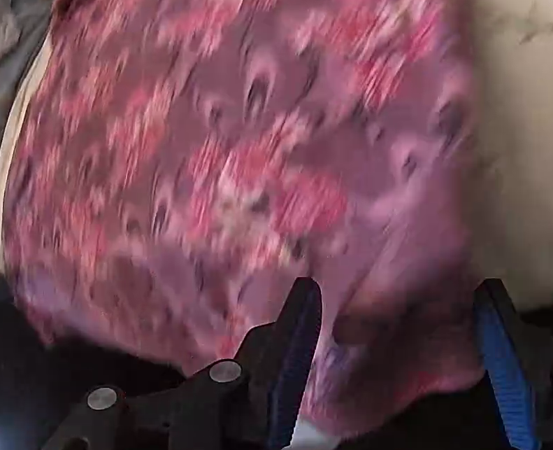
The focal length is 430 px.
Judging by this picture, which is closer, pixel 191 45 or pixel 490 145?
pixel 490 145

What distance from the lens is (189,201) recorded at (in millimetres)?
168

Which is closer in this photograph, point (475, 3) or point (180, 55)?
point (475, 3)

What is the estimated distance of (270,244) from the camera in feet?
0.460

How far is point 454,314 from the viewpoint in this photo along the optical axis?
10.9 cm

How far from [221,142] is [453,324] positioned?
0.339 feet

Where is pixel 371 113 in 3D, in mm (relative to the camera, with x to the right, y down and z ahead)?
(27, -32, 118)

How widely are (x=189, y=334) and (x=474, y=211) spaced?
0.123m

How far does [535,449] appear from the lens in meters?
0.057

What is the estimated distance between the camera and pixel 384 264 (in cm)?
11.3

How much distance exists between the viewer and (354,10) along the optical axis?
127 mm

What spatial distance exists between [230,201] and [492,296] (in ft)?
0.307

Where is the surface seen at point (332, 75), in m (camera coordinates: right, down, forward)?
(0.016, -0.047, 0.129)

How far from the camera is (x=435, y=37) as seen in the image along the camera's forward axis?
10.4 centimetres

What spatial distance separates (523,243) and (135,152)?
17.3cm

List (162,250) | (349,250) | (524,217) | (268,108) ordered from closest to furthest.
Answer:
(524,217)
(349,250)
(268,108)
(162,250)

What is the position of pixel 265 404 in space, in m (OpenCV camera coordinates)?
(-0.004, 0.034, 0.079)

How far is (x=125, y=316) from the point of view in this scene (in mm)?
203

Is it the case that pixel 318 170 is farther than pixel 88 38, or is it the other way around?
pixel 88 38

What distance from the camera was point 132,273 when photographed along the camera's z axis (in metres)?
0.196

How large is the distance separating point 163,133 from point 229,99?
1.71 inches

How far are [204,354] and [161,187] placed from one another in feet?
0.234

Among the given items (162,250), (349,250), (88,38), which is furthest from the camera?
(88,38)
